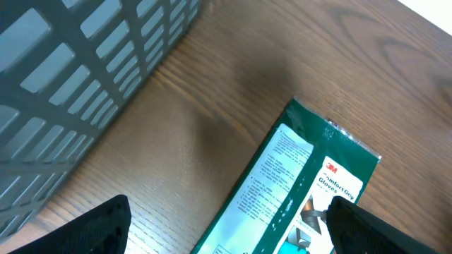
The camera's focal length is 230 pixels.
I need to center on the grey basket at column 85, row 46. Shift left or right? Format: JSON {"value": "left"}
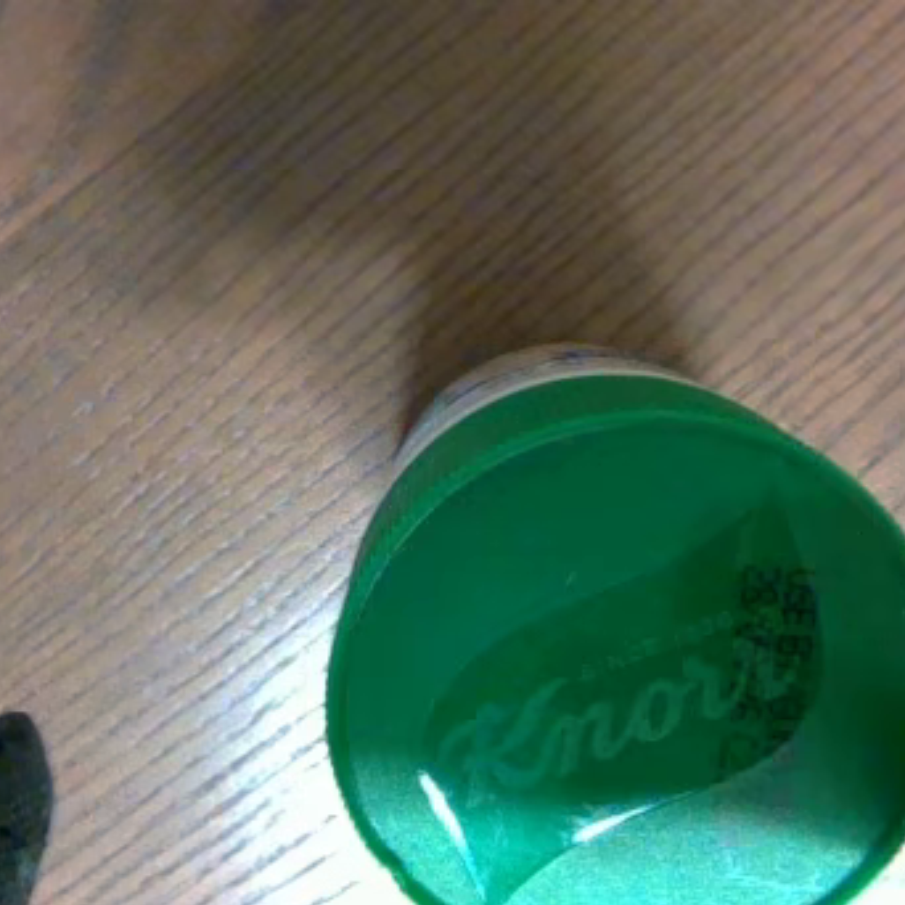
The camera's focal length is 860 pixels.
I need to center on the green Knorr lid. Shift left or right? Format: JSON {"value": "right"}
